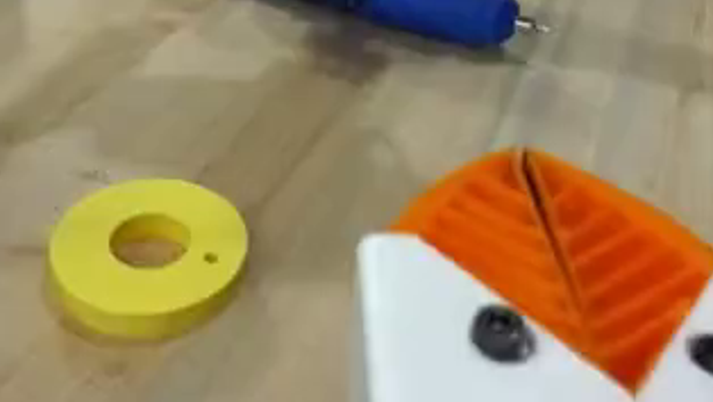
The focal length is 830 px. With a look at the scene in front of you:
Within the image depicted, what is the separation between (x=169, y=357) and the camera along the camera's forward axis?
34.6 centimetres

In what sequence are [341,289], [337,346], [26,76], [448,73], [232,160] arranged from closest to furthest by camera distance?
[337,346] → [341,289] → [232,160] → [26,76] → [448,73]

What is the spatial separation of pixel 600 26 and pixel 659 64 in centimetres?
5.8

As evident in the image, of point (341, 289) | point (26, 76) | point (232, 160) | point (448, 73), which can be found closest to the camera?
point (341, 289)

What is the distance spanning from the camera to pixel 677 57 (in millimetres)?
590

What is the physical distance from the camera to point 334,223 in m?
0.419

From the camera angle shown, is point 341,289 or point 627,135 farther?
point 627,135

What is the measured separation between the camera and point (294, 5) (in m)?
0.594

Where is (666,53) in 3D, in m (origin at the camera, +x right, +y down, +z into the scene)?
(0.221, -0.106, 0.595)

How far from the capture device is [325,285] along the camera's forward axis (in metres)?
0.387

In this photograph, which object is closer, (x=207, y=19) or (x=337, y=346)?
(x=337, y=346)

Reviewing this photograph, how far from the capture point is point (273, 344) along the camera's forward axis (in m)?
0.357

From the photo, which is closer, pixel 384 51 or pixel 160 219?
pixel 160 219

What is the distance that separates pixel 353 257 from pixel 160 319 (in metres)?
0.100

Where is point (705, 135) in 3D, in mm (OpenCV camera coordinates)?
(214, -41, 518)

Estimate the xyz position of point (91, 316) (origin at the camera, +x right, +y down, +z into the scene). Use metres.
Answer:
(-0.111, 0.048, 0.348)

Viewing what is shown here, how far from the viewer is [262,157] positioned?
45.4 centimetres

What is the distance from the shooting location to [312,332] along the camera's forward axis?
1.194ft

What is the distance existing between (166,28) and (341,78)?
12.9cm

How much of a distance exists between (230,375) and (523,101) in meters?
0.278

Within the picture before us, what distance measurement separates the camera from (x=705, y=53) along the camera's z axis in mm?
600

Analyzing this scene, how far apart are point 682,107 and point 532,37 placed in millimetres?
115

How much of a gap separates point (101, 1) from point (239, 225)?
0.889ft
